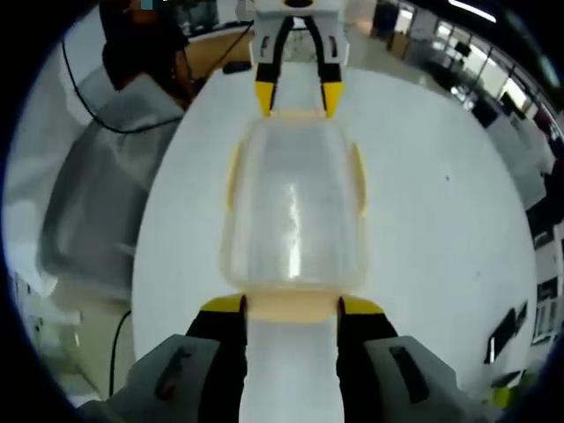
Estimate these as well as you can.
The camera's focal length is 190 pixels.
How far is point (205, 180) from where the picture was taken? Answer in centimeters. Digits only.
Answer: 27.3
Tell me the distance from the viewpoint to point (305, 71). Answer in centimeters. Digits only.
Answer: 44.3
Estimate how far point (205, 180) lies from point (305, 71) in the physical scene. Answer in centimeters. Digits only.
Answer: 45.1
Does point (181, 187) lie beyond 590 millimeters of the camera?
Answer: No
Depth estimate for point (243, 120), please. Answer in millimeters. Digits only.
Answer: 333
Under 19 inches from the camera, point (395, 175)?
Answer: Yes
